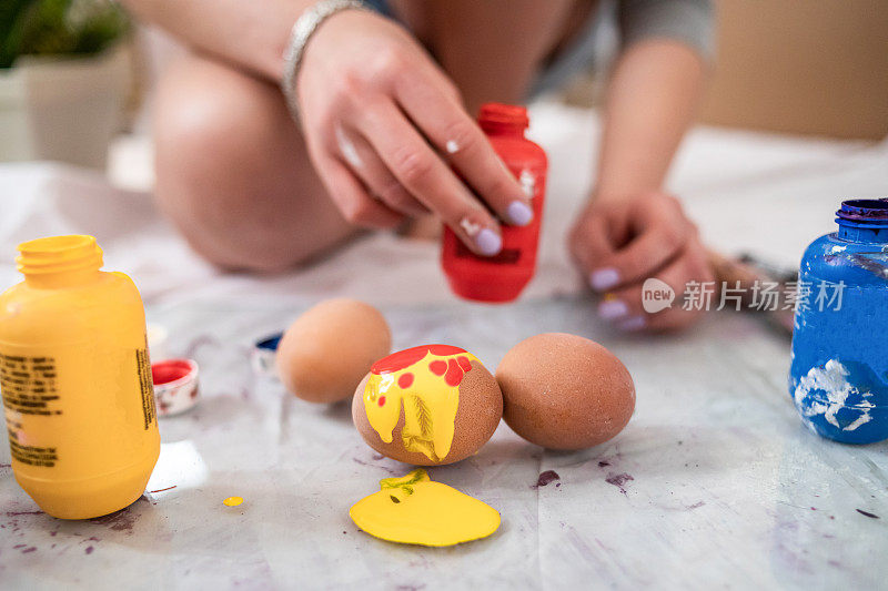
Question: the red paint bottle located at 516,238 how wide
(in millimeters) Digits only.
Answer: 40

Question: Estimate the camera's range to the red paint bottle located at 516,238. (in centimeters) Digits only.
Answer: 46.0

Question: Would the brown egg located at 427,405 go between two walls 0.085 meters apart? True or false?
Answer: True.

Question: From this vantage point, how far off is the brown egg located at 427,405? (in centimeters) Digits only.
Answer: 37.3

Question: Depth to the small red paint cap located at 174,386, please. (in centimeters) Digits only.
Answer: 42.7

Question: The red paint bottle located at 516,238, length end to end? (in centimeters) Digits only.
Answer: 8.5

